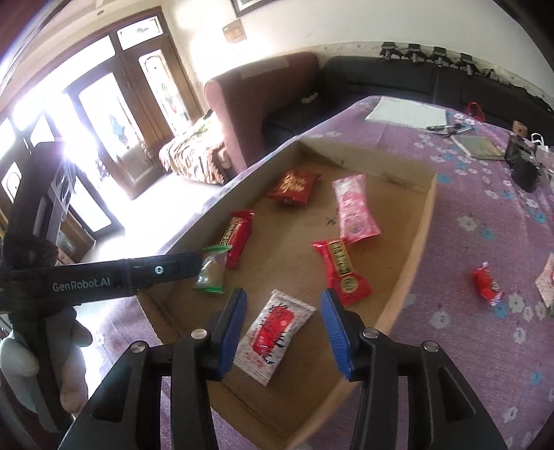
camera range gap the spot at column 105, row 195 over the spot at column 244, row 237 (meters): 1.809
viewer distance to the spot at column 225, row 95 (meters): 0.965
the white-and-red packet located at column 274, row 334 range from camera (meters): 0.150
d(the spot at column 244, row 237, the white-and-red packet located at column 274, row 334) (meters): 0.113
